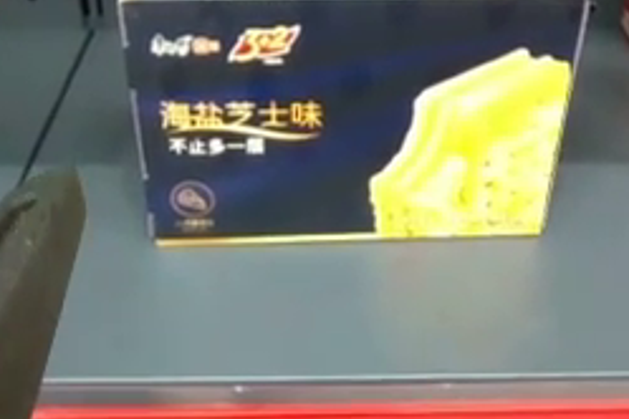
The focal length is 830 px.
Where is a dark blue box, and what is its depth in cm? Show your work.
Location: (354, 87)
Opposite edges: (135, 103), (567, 103)
Size in the image = 567 - 135 = 432 px
True size ≈ 15.4 cm
Depth = focal length × true size / size in the image = 830 × 15.4 / 432 = 29.6 cm
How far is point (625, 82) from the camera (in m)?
0.435
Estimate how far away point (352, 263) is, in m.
0.318
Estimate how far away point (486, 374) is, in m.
0.275
